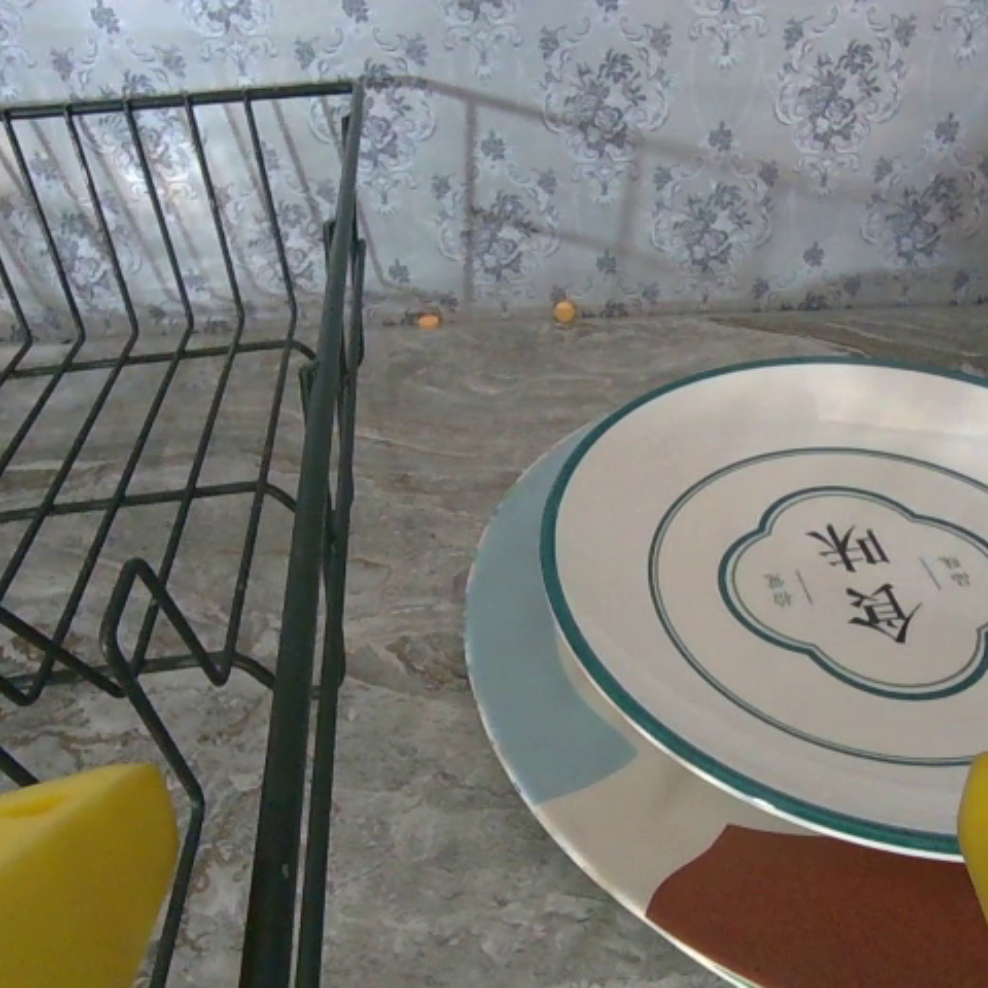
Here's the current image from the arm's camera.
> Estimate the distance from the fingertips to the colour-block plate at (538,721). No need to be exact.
My estimate: 13 cm.
